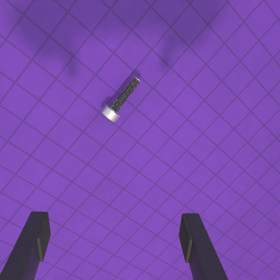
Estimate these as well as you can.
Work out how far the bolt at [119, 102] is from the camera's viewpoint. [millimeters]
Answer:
I'd estimate 217 millimeters.
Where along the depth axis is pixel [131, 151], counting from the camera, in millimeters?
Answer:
Pixel [131, 151] sits about 246 millimeters away.
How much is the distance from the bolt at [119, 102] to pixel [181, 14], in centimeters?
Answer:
About 8 centimeters.
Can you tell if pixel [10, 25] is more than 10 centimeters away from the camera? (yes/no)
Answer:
Yes
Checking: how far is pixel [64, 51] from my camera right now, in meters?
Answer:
Roughly 0.20 meters.
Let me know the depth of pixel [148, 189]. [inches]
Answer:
I'd say 10 inches.
